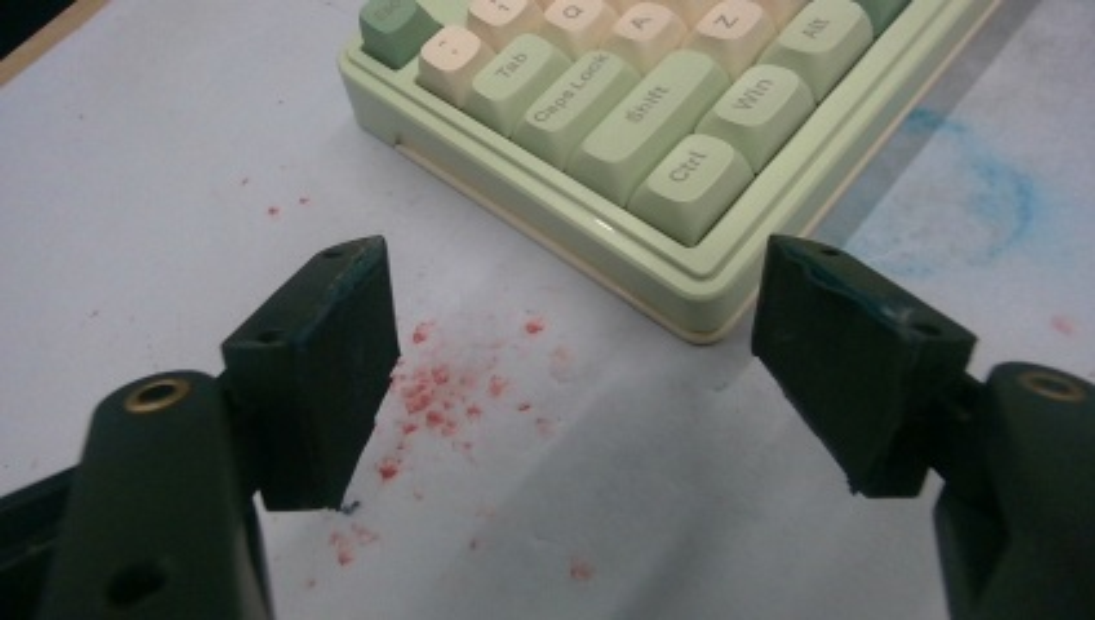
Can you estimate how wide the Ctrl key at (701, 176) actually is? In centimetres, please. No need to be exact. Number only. 2
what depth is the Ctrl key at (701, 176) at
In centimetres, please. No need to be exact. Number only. 12
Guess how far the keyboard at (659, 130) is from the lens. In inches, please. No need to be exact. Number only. 5
